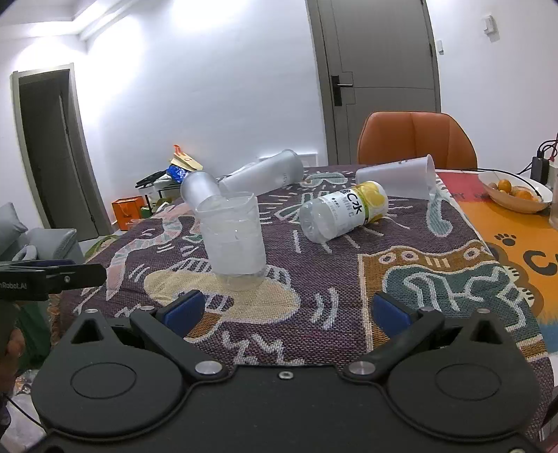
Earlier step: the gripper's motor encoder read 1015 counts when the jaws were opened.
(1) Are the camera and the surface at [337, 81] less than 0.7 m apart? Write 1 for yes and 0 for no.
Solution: 0
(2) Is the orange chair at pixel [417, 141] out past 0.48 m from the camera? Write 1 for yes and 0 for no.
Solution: 1
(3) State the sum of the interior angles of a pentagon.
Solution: The interior angles of a pentagon add up to 540 degrees.
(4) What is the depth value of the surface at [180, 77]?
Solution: 1.80 m.
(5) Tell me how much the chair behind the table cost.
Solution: Can't tell from the photo.
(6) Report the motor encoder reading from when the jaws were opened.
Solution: The motor encoder read 1015 counts.
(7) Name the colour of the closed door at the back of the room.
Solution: The closed door is grey.
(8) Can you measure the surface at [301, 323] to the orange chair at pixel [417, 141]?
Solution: 0.89 m.
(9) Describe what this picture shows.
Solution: A gripper reaches toward a table covered with a patterned cloth, where several whitish cylindrical containers stand or lie, with a chair and a door in the background.
